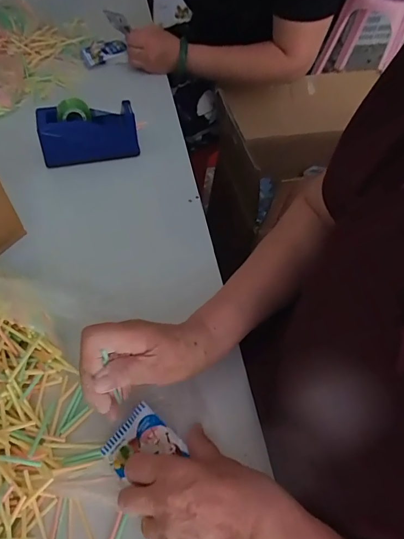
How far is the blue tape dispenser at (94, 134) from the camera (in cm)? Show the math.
Endpoints: (39, 139), (136, 126)
Actual span ≈ 15.1 cm
Span in the image = √((136 − 39)² + (139 − 126)²) = 98 px
Focal length ≈ 380 px
Distance = focal length × actual span ÷ span in the image = 380 × 15.1 ÷ 98 = 58.6 cm
